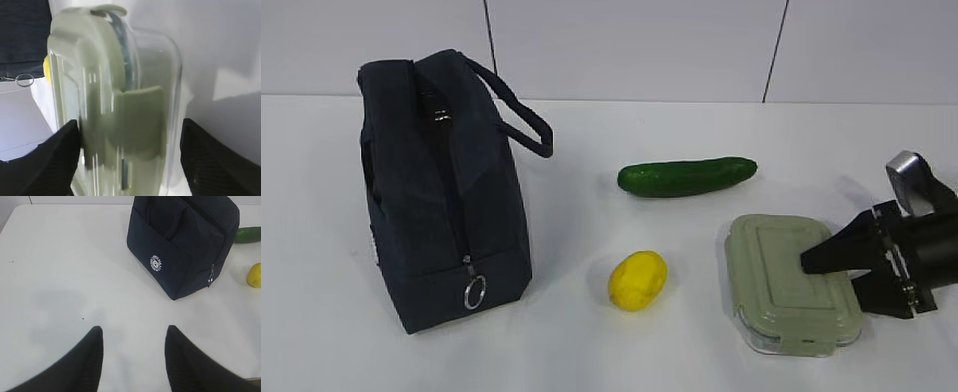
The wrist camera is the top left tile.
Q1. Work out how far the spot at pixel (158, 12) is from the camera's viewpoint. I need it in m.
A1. That's 0.132 meters.

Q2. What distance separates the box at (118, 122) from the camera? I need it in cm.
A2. About 8.8 centimeters from the camera.

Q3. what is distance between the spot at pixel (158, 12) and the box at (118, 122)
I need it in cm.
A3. 8.3 centimeters or so.

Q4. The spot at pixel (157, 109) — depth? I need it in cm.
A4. 9.6 centimeters or so.

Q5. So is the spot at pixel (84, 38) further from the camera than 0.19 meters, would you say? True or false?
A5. False

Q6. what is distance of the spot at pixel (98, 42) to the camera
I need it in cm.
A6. About 8.8 centimeters from the camera.

